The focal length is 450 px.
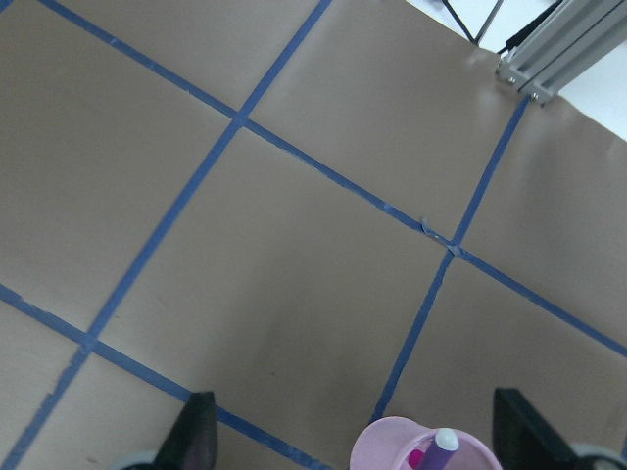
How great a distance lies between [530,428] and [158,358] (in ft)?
1.05

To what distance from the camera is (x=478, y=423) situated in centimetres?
41.7

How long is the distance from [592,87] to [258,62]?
0.40 meters

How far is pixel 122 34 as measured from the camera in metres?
0.44

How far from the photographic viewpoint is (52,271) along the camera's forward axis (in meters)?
0.38

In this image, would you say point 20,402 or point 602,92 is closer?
point 20,402

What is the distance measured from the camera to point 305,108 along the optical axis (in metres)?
0.46

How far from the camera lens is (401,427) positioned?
0.40m

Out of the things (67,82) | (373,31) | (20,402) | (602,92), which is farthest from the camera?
(602,92)

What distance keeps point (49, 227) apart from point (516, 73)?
1.611 ft

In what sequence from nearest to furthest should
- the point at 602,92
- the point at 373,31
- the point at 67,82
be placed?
the point at 67,82 < the point at 373,31 < the point at 602,92

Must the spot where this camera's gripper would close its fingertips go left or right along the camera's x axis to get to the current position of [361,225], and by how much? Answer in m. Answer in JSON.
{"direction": "right", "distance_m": 0.031}

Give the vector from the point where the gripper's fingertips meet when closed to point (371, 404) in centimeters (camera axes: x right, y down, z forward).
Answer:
(3.7, 9.1, 24.2)

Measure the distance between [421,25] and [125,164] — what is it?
35.6cm

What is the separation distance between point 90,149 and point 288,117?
0.18 meters

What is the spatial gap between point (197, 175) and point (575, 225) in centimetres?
40.0

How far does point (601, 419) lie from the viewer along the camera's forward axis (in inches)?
17.45

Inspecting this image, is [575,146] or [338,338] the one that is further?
[575,146]

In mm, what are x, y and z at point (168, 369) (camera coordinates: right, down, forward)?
(-122, 110, 376)

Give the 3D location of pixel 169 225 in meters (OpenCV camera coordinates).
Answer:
(-0.130, -0.010, 0.404)

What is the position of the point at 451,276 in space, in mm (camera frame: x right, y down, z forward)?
(133, 39, 448)

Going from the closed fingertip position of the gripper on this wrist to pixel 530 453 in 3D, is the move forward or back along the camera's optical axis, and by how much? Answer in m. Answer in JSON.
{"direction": "back", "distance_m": 0.040}

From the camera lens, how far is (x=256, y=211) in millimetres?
424

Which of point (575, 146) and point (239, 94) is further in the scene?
point (575, 146)

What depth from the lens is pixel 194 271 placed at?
399 mm

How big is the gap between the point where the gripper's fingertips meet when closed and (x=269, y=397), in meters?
0.24

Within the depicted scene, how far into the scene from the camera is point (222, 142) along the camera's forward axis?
0.43m
